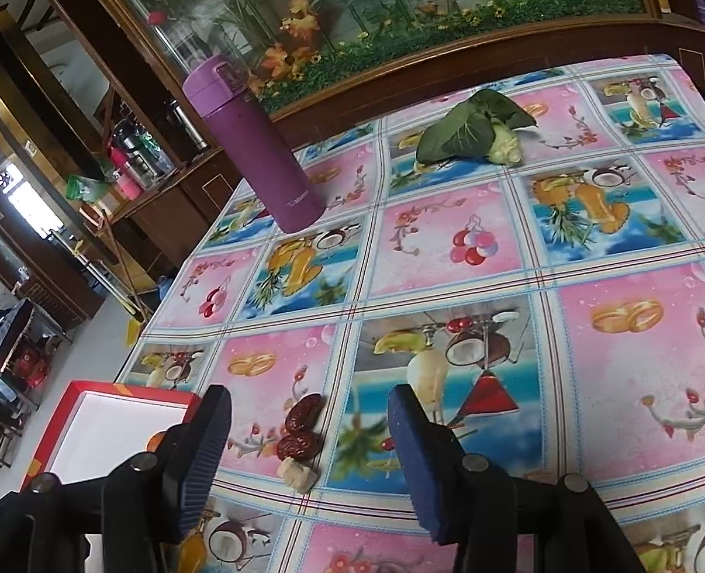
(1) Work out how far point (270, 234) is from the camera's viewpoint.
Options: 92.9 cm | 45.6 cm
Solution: 45.6 cm
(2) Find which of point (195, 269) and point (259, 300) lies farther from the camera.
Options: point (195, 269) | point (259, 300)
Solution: point (195, 269)
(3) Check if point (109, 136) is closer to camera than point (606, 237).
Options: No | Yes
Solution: No
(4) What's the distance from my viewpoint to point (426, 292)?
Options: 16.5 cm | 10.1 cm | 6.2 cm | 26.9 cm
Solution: 26.9 cm
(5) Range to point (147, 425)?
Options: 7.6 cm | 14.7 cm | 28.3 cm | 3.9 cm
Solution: 28.3 cm
